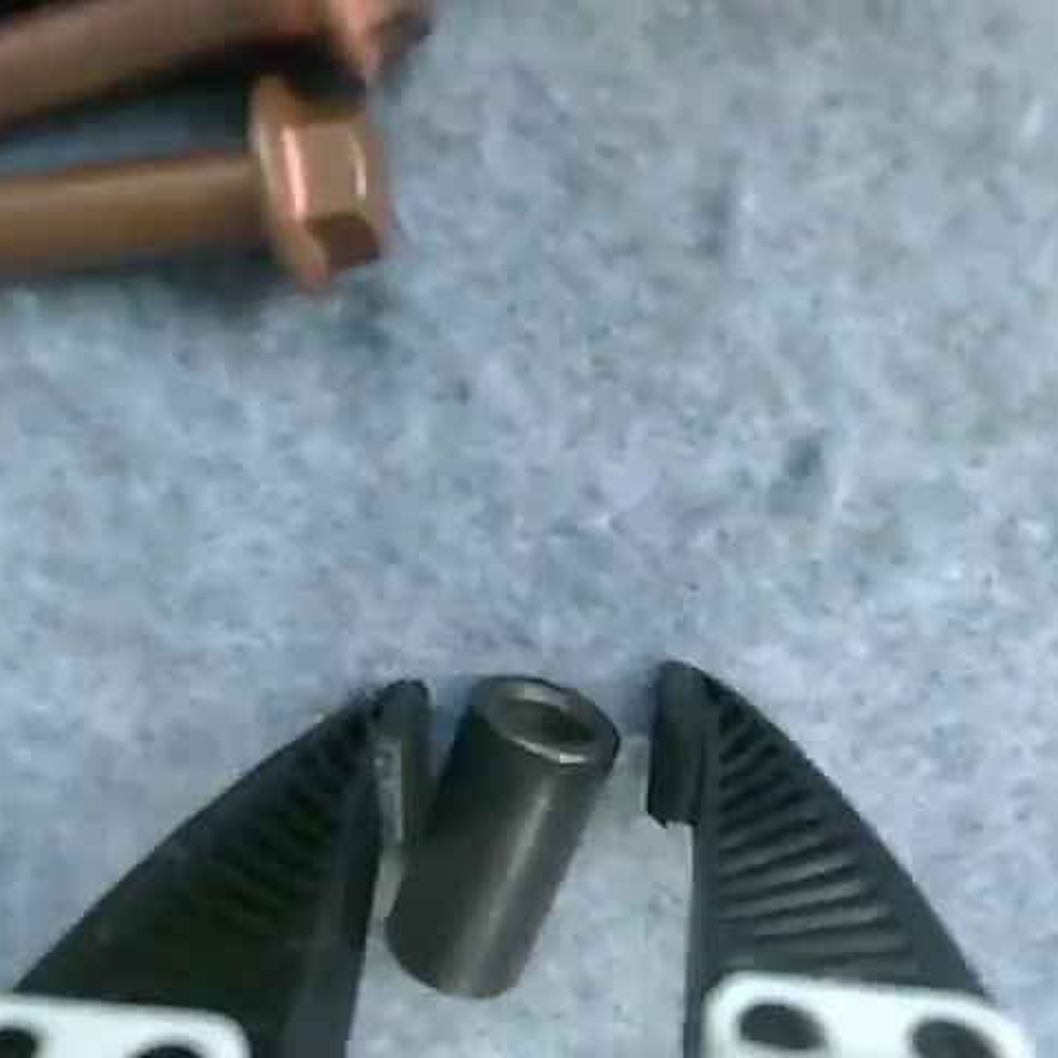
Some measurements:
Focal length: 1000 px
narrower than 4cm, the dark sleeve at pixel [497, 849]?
Yes
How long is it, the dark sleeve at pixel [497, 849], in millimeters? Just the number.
35
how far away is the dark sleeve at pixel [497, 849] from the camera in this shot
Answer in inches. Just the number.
4.2
